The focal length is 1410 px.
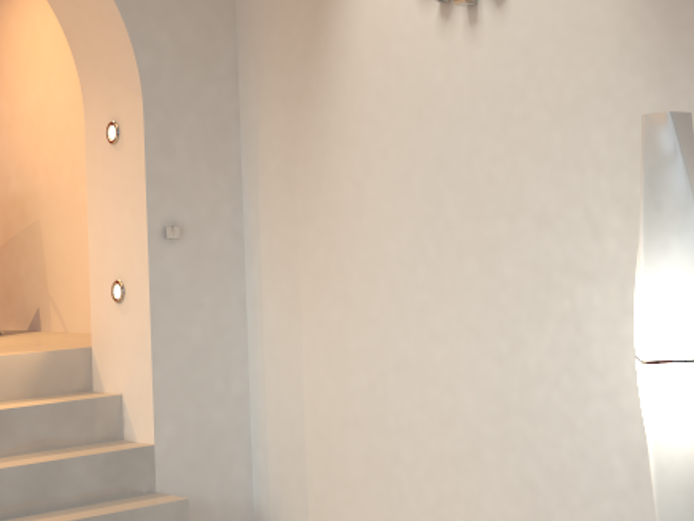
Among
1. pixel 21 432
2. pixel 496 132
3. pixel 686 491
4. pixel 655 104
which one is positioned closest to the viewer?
pixel 686 491

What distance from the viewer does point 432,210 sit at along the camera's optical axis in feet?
17.9

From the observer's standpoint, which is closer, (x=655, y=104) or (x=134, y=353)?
(x=655, y=104)

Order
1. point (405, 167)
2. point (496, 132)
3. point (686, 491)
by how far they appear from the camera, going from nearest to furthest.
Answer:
1. point (686, 491)
2. point (496, 132)
3. point (405, 167)

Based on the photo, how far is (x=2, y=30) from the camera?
8.16 metres

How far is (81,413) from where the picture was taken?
618cm

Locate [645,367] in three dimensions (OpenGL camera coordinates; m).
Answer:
(0.86, -0.31, -4.03)

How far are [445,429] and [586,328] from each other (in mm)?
844

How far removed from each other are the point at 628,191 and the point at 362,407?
1.65 m

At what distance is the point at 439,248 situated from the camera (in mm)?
5429

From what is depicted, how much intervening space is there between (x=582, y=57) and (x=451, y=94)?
664mm

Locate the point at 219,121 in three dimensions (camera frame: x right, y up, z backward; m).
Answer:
(-0.57, 0.62, -6.34)

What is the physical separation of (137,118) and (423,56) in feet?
4.55

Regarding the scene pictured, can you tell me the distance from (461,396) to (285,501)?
4.09 feet

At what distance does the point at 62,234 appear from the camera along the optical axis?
769 cm

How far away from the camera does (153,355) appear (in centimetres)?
611

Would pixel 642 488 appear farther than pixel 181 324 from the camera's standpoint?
No

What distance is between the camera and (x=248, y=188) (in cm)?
637

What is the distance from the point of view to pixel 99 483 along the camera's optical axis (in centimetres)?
594

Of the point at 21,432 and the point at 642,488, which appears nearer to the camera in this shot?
the point at 642,488

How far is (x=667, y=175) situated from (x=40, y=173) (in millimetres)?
4626

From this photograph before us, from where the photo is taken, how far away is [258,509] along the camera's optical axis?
21.0 feet

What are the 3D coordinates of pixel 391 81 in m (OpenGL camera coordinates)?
(0.18, 0.71, -5.60)
